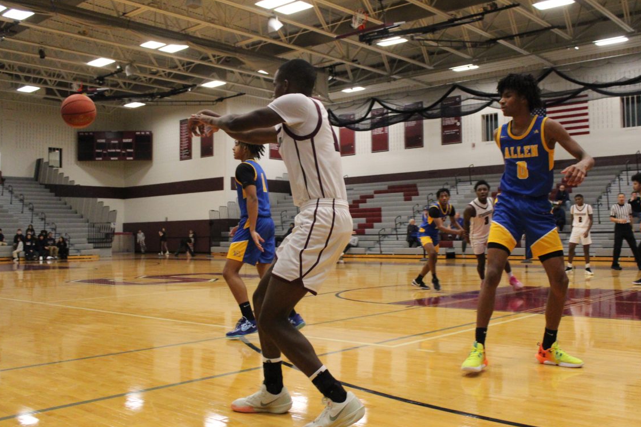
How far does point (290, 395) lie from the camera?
10.8 ft

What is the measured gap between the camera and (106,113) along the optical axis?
31094mm

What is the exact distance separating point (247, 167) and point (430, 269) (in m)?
4.80

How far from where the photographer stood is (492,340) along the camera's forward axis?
5.09m

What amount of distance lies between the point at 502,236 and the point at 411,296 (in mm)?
4528

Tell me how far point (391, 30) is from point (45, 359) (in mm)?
14578

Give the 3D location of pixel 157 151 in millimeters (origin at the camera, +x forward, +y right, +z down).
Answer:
(30392, -8101, -3095)

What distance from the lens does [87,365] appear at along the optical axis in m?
4.32

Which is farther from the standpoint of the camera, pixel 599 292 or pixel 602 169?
pixel 602 169

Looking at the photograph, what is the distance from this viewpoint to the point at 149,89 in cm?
2705

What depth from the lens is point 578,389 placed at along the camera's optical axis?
3.51m

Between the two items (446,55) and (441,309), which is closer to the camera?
(441,309)

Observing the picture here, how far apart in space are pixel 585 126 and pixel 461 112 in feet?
16.2

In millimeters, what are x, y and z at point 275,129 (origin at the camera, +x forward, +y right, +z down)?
(3265, -243, -453)

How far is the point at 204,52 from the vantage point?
895 inches

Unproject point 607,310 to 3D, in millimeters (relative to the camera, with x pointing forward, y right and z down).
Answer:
(6745, 3209, 1086)

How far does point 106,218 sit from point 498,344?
28.8m

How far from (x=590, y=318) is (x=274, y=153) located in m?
22.6

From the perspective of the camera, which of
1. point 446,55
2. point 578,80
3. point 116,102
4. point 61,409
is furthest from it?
point 116,102

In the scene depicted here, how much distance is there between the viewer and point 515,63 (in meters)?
22.1

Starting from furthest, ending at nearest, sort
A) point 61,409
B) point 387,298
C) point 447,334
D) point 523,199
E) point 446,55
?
point 446,55, point 387,298, point 447,334, point 523,199, point 61,409

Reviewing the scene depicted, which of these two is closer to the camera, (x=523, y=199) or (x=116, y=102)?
(x=523, y=199)

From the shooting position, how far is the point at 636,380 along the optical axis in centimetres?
364
